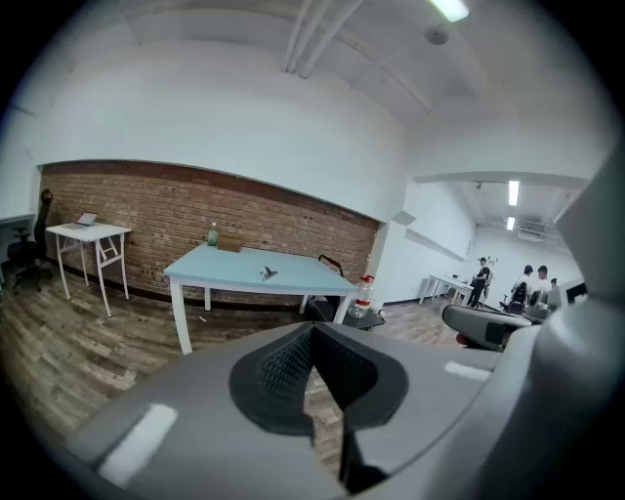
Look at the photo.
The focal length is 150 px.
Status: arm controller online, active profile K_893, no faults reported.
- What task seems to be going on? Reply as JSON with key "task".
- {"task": "unclear; the gripper is holding nothing and faces a light blue table"}
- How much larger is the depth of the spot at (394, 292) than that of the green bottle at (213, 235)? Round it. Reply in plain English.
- The distance from the camera to the spot at (394, 292) exceeds that to the green bottle at (213, 235) by 4 ft.
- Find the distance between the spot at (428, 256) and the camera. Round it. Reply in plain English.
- From the viewpoint of this photo, the spot at (428, 256) is 9 ft away.
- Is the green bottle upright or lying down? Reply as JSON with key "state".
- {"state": "upright"}
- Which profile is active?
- The active profile is K_893.
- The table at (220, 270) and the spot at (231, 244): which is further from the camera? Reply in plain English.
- Between the table at (220, 270) and the spot at (231, 244), the one lying at greater depth is the spot at (231, 244).
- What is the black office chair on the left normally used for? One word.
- Sitting
